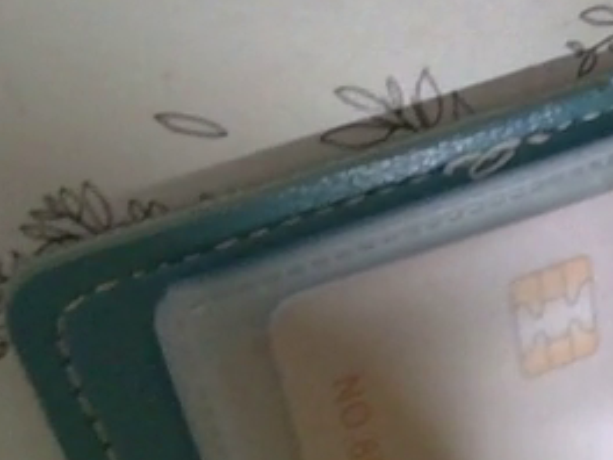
The pale pink credit card at x=530, y=393 has a depth from the camera of 9 centimeters.
Seen from the camera, the spot at pixel x=242, y=159 lies at a depth of 8 centimeters.
distance from the spot at pixel x=258, y=456 to the spot at pixel x=242, y=159 is roughly 3 centimeters
In the real scene, the pale pink credit card at x=530, y=393 and the spot at pixel x=560, y=87 are separated by 3 centimeters, point to point.
